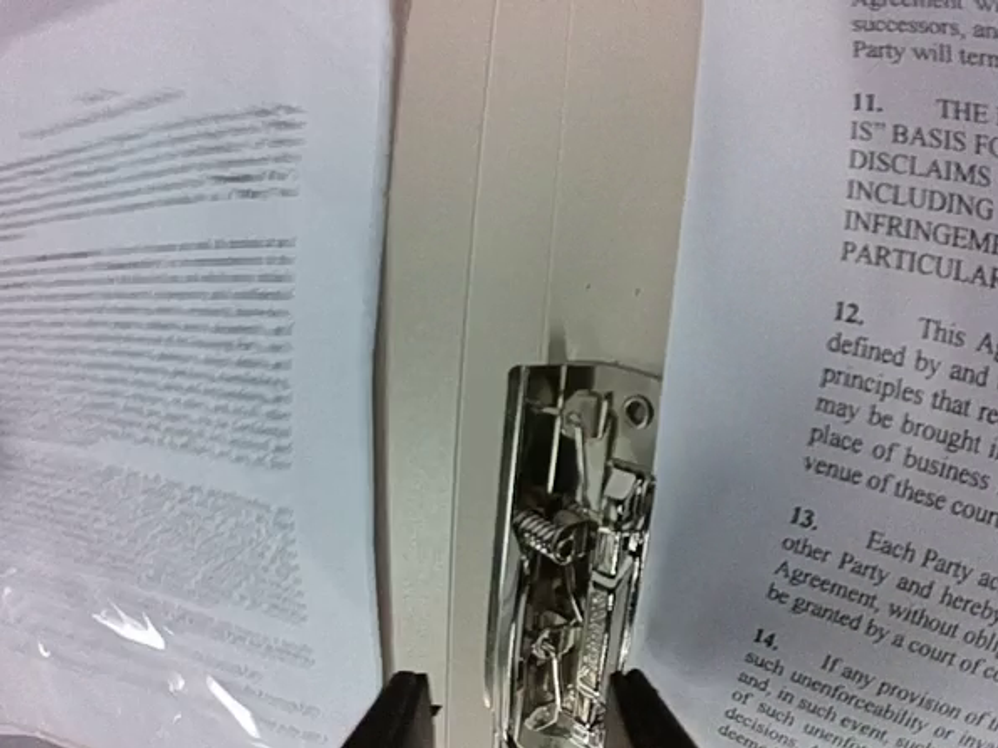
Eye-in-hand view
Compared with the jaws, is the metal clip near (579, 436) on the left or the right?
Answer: right
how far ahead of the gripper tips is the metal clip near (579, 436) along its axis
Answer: ~3.2 centimeters
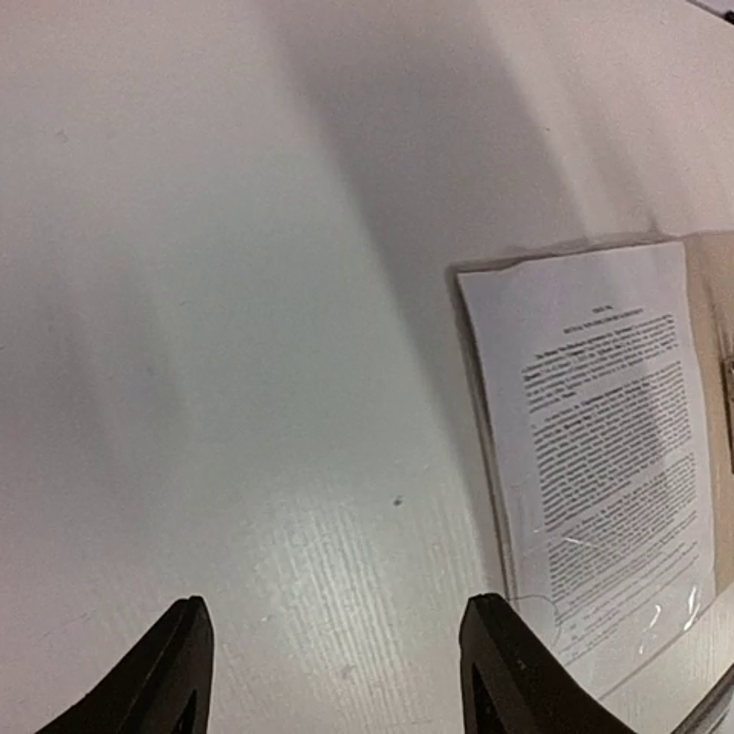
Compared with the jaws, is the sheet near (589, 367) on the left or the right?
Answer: right
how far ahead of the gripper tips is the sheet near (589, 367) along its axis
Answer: ~19.5 centimeters
